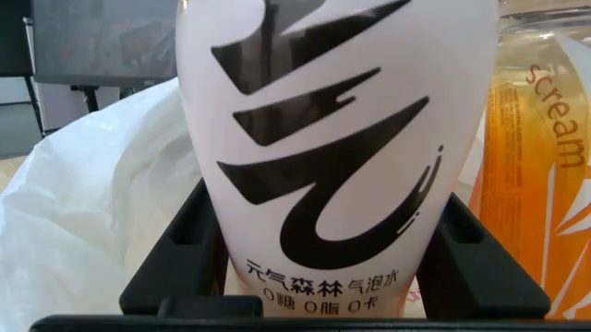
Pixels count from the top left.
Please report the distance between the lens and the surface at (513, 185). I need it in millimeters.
About 112 millimetres.

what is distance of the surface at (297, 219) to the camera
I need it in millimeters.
About 67 millimetres.

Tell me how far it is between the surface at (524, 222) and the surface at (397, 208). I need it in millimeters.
About 77 millimetres.

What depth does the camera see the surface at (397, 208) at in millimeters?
About 66 millimetres.

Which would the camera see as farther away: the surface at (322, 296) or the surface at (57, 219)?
The surface at (57, 219).

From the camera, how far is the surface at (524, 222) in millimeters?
About 111 millimetres.

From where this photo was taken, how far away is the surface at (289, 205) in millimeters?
About 66 millimetres.

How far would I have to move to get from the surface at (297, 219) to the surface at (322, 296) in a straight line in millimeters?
About 26 millimetres.

